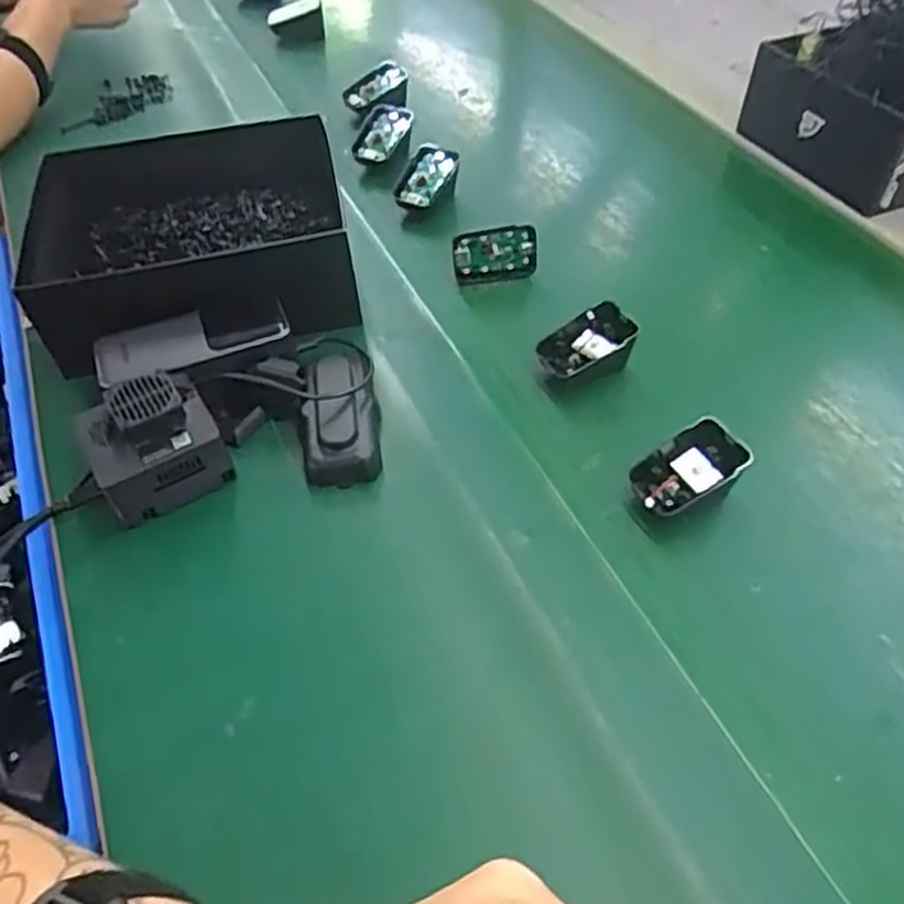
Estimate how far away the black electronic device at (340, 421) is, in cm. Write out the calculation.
Edge pixels: (339, 346), (342, 488)
Actual size ≈ 9.6 cm
Size in the image = √((342 − 339)² + (488 − 346)²) = 142 px
Focal length ≈ 790 px
Depth = focal length × actual size / size in the image = 790 × 9.6 / 142 = 53.4 cm
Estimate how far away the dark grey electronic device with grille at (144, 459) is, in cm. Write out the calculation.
Edge pixels: (123, 381), (180, 507)
Actual size ≈ 8.9 cm
Size in the image = √((180 − 123)² + (507 − 381)²) = 138 px
Depth = focal length × actual size / size in the image = 790 × 8.9 / 138 = 50.9 cm
